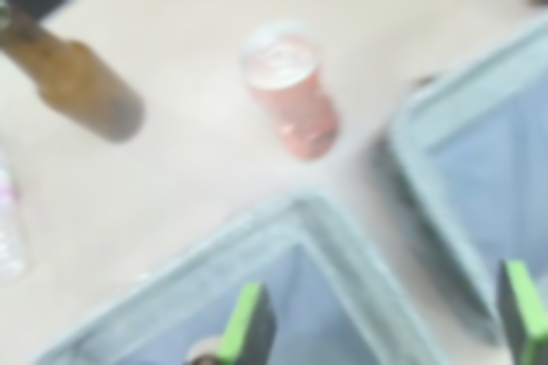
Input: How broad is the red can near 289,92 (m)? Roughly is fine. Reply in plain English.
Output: Looks like 0.04 m.
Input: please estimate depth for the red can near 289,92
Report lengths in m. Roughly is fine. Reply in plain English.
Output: Estimated at 0.24 m.
